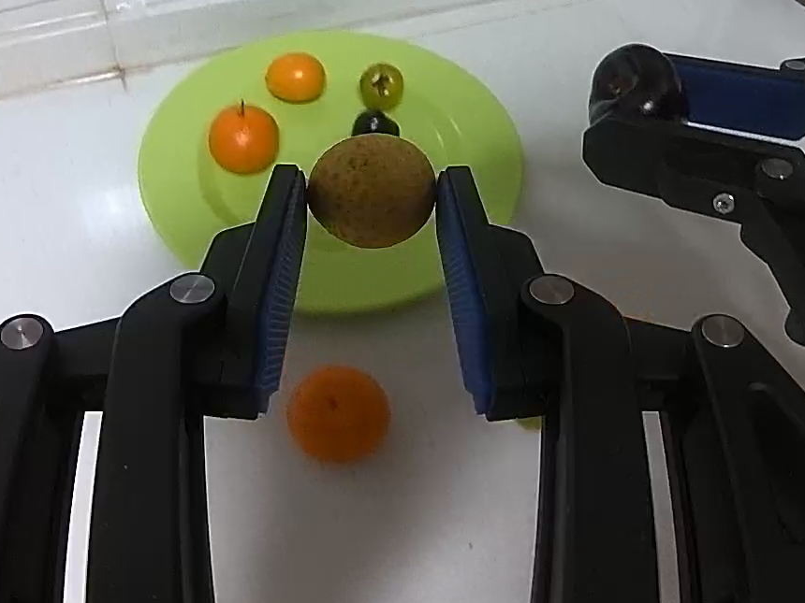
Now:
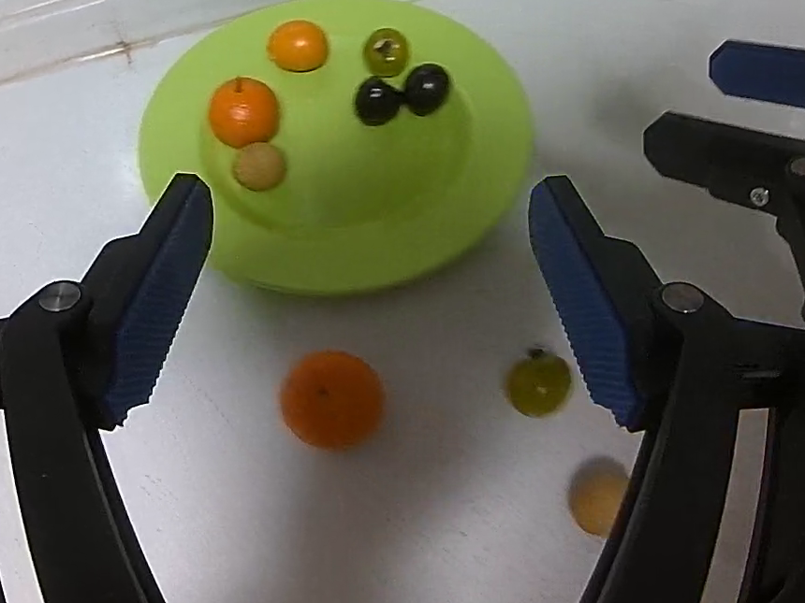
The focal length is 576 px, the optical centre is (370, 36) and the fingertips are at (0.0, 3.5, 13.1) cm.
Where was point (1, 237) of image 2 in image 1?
out of view
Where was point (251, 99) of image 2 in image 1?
[253, 125]
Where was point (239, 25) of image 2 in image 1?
[236, 55]
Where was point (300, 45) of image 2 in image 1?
[297, 76]
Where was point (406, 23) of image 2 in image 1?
[401, 59]
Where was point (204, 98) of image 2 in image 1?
[203, 124]
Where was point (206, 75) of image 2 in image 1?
[204, 101]
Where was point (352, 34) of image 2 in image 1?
[349, 68]
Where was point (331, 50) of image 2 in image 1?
[328, 83]
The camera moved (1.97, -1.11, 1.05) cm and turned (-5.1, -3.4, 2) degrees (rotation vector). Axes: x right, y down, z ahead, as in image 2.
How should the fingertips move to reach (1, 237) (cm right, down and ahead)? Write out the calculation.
Match in image 1: out of view, so can't triangulate
Depth ≈ 26.4 cm
Right of the camera ≈ -21.0 cm
Down from the camera ≈ 11.5 cm
From the fingertips = (right, down, depth) - fingertips = (-21.0, 11.5, 26.4) - (0.0, 3.5, 13.1) = (-21.0, 8.0, 13.3) cm
Between the fingers? no
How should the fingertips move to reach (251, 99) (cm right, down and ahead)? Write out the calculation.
Match in image 1: (253, 125)
Lens distortion: small
Without the rotation = (253, 125) rotated by (5.1, 3.4, -2) degrees = (291, 76)
Shift in x = 291 - 251 = 40 px
Pixels from centre = 291 - 370 = -79 px
Depth = (focal length · move right - pixels from centre · move ahead) / shift = (576 · 1.97 - (-79) · 1.05) / 40 = (1134.72 - (-82.95)) / 40 = 1217.67 / 40 = 30.4 cm
Right of the camera ≈ -6.4 cm
Down from the camera ≈ 3.4 cm
From the fingertips = (right, down, depth) - fingertips = (-6.4, 3.4, 30.4) - (0.0, 3.5, 13.1) = (-6.4, -0.1, 17.3) cm
Between the fingers? no
